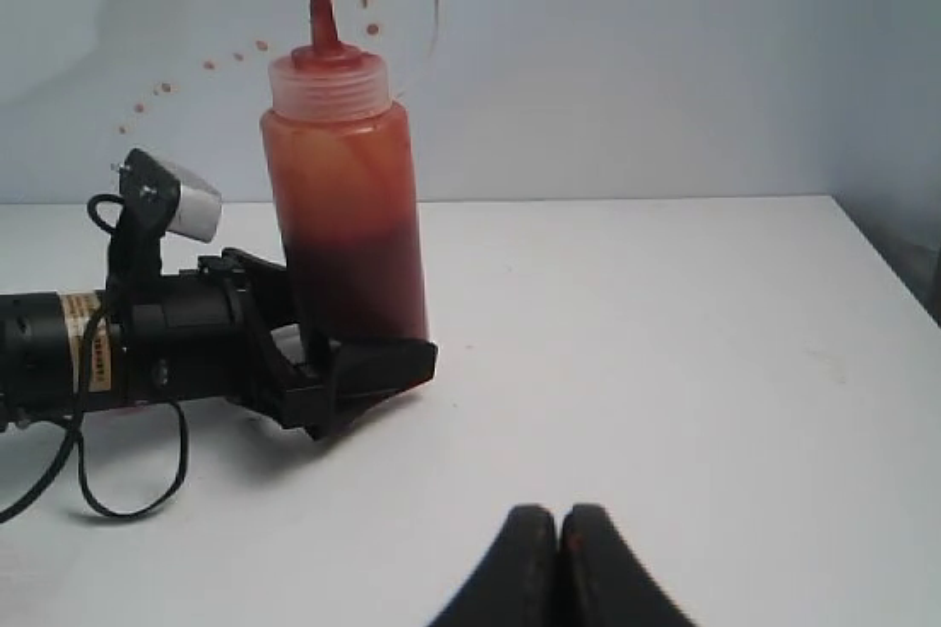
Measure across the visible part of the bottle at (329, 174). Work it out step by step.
Actual span: about 7.3 cm
Opposite edges: (271, 182), (413, 164)
Span in the image = sqrt((413 - 271)^2 + (182 - 164)^2) = 143 px
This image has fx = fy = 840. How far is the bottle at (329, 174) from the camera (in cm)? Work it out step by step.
Depth = focal length * actual span / span in the image = 840 * 7.3 / 143 = 42.9 cm
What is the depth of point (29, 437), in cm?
43.7
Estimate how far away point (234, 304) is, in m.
0.38
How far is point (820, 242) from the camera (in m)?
0.63
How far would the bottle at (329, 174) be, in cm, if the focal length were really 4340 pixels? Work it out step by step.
Depth = focal length * actual span / span in the image = 4340 * 7.3 / 143 = 221.6 cm
